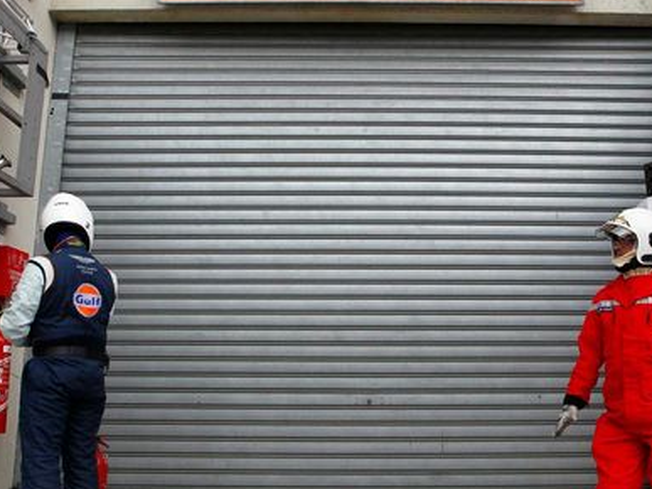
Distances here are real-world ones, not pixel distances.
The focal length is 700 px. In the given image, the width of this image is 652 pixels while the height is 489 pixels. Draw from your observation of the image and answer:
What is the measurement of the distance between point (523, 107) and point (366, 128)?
47.8 inches

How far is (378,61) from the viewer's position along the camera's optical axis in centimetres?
550

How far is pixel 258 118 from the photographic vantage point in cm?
544

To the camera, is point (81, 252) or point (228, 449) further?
point (228, 449)

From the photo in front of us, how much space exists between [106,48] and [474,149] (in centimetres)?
296

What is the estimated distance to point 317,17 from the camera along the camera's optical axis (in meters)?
5.46

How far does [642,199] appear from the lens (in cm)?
499

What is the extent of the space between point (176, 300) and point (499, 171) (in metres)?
2.56

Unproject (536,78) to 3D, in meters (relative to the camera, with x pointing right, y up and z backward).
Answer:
(1.64, 1.29, -5.36)

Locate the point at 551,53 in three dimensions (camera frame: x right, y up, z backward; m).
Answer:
(1.77, 1.49, -5.40)

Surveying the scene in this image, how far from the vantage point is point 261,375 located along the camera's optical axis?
16.3ft

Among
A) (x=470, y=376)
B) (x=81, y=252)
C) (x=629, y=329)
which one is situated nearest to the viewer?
(x=629, y=329)

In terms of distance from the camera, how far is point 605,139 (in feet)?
17.0

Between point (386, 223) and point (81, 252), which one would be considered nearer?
point (81, 252)

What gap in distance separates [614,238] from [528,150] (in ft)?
6.74

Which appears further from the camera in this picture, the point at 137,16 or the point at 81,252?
the point at 137,16

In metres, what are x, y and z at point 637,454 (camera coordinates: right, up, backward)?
(1.41, -0.95, -3.00)

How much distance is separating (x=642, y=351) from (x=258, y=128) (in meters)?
3.35

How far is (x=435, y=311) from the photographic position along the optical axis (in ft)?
16.4

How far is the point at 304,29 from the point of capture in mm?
5601

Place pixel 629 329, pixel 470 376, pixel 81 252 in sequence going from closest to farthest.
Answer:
pixel 629 329 < pixel 81 252 < pixel 470 376

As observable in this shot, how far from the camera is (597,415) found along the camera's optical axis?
15.4 feet

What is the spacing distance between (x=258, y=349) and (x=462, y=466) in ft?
5.40
